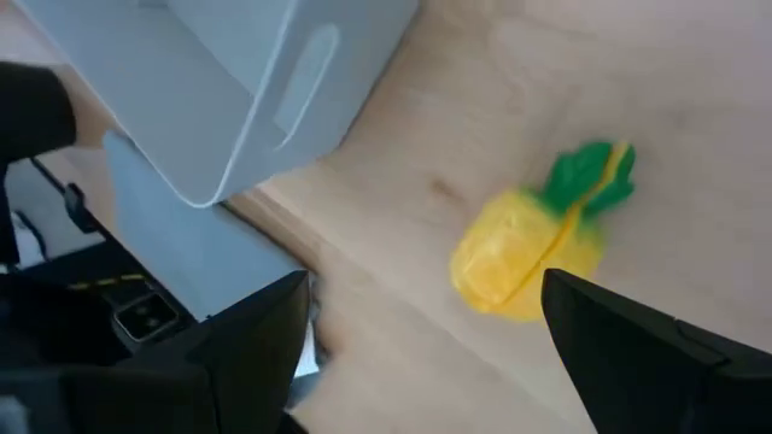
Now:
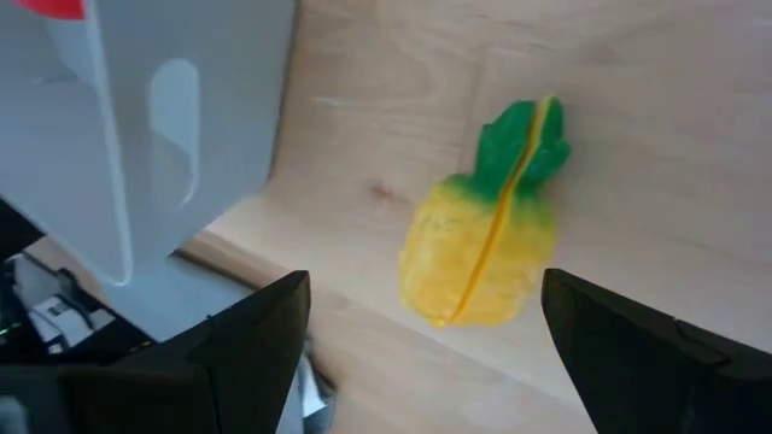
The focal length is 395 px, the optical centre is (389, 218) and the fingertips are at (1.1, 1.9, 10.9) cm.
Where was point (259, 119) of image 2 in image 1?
[354, 93]
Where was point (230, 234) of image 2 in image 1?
[278, 195]
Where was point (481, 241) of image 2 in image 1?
[545, 246]
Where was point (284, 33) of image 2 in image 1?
[403, 25]
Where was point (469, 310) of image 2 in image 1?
[517, 300]
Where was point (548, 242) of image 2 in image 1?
[595, 259]
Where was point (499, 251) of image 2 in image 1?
[557, 257]
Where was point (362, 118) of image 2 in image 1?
[445, 118]
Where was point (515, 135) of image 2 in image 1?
[592, 167]
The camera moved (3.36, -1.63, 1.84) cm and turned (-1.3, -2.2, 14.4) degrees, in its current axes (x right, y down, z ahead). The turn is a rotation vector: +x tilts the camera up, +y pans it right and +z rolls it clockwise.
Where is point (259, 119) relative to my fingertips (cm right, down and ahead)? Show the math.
Same point in image 1: (354, 93)
Lens distortion: small
Without the rotation = (354, 93) rotated by (1.3, 2.2, -14.4) degrees = (338, 95)
Parallax in x = 338 - 259 = 79 px
Pixels from centre = 338 - 389 = -51 px
Depth = (focal length * move right - pixels from centre * move ahead) / parallax = (395 * 3.36 - (-51) * 1.84) / 79 = (1327.2 - (-93.84)) / 79 = 1421.04 / 79 = 18.0 cm
Right of the camera = (x - centre x) * depth / focal length = (259 - 389) * 18.0 / 395 = -5.9 cm
Down from the camera = (y - centre y) * depth / focal length = (119 - 218) * 18.0 / 395 = -4.5 cm
From the fingertips = (right, down, depth) - fingertips = (-5.9, -4.5, 18.0) - (1.1, 1.9, 10.9) = (-7.0, -6.4, 7.1) cm
Would the fingertips close on that exact spot? no
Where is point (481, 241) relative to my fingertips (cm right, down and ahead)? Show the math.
Same point in image 1: (545, 246)
Lens distortion: small
Without the rotation = (545, 246) rotated by (1.3, 2.2, -14.4) degrees = (564, 195)
Parallax in x = 564 - 481 = 83 px
Pixels from centre = 564 - 389 = 175 px
Depth = (focal length * move right - pixels from centre * move ahead) / parallax = (395 * 3.36 - 175 * 1.84) / 83 = (1327.2 - 322) / 83 = 1005.2 / 83 = 12.1 cm
Right of the camera = (x - centre x) * depth / focal length = (481 - 389) * 12.1 / 395 = 2.8 cm
Down from the camera = (y - centre y) * depth / focal length = (241 - 218) * 12.1 / 395 = 0.7 cm
From the fingertips = (right, down, depth) - fingertips = (2.8, 0.7, 12.1) - (1.1, 1.9, 10.9) = (1.7, -1.2, 1.2) cm
Would the fingertips close on that exact spot? no
